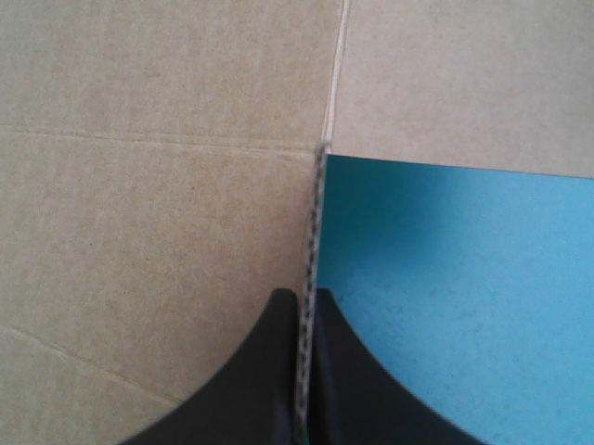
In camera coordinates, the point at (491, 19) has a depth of 31.6 centimetres.
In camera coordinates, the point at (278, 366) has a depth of 8.2 centimetres.
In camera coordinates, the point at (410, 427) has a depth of 6.3 centimetres.
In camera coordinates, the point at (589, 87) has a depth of 29.7 centimetres.
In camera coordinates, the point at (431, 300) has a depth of 27.8 centimetres.
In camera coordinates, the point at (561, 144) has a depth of 29.1 centimetres.
